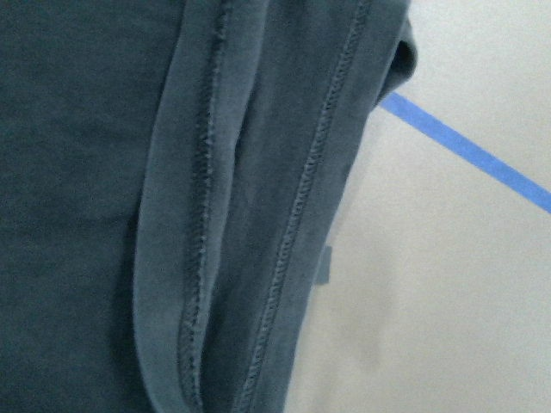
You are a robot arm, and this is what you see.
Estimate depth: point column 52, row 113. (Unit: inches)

about 5.2 in

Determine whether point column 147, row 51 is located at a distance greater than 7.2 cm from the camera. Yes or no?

yes

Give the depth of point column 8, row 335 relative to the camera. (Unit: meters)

about 0.124 m

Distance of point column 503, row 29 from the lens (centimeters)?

about 20.4 cm

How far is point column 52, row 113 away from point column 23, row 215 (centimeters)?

about 3.5 cm

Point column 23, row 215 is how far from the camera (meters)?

about 0.128 m

